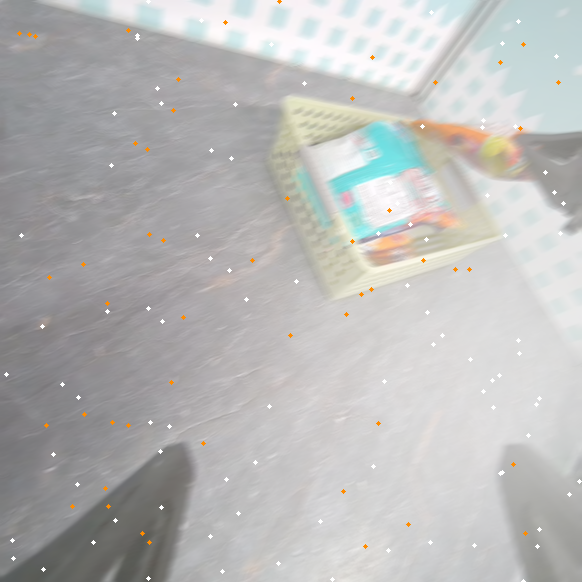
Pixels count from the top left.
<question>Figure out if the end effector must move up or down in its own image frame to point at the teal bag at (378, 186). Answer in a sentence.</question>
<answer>Move the hand up.</answer>
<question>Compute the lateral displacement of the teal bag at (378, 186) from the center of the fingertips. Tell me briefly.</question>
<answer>4.3cm right, more or less.</answer>
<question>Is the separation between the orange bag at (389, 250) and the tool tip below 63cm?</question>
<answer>yes</answer>
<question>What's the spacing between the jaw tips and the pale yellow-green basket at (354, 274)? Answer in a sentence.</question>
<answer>The fingertips are 23.2cm from the pale yellow-green basket at (354, 274).</answer>
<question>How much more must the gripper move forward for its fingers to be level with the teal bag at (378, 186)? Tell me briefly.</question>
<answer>About 30.9cm, forward only.</answer>
